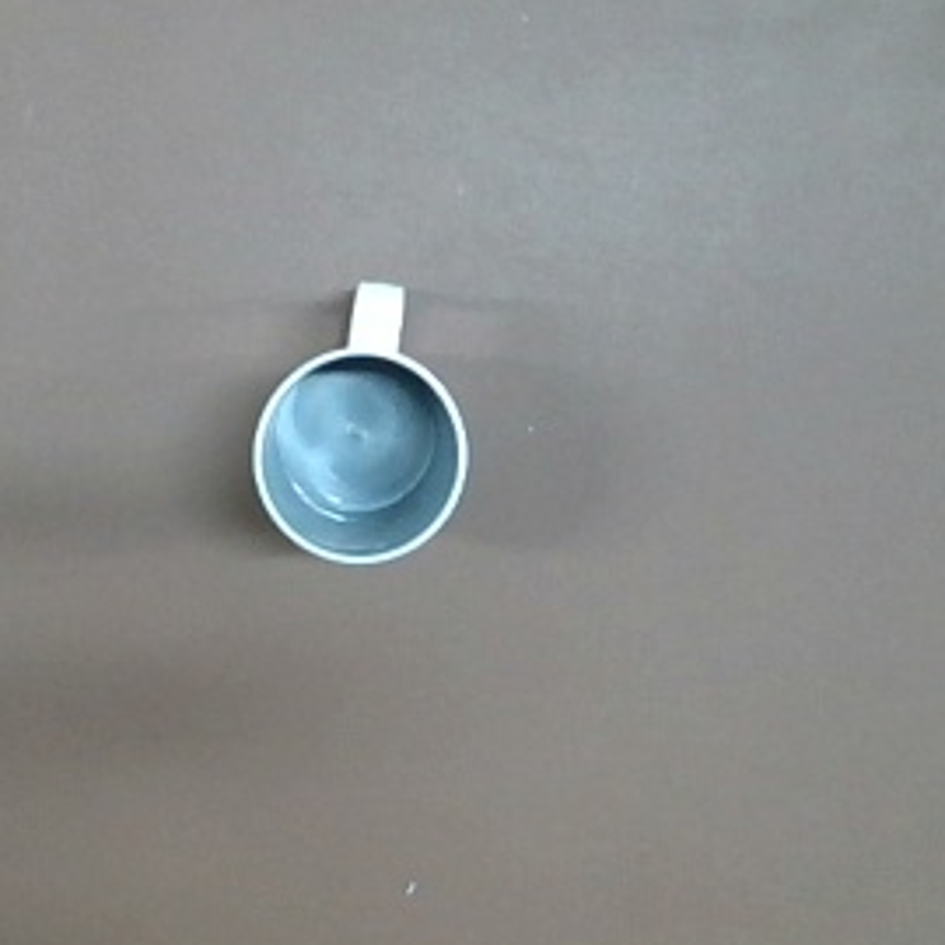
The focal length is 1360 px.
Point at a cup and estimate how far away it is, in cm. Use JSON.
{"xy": [358, 442], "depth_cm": 61.5}
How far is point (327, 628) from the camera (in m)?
0.635
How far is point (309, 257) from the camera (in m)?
0.610
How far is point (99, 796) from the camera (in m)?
0.652
